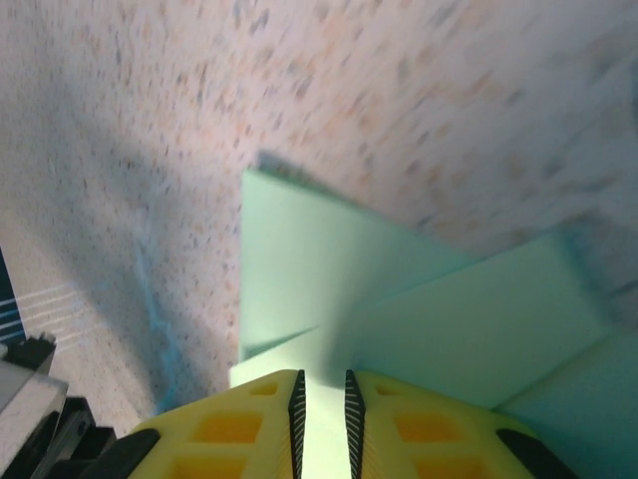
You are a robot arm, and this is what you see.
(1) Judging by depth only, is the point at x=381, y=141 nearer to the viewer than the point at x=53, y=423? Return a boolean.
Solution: true
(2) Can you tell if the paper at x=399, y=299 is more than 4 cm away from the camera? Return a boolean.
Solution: true
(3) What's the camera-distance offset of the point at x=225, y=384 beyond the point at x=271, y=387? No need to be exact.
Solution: approximately 6 cm
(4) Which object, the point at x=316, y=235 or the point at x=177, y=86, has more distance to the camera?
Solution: the point at x=177, y=86
